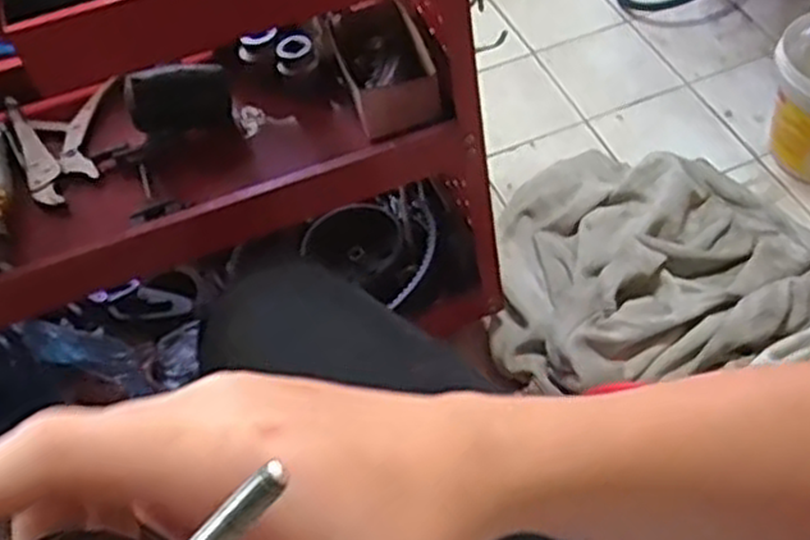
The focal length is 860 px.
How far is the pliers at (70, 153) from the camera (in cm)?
94.8
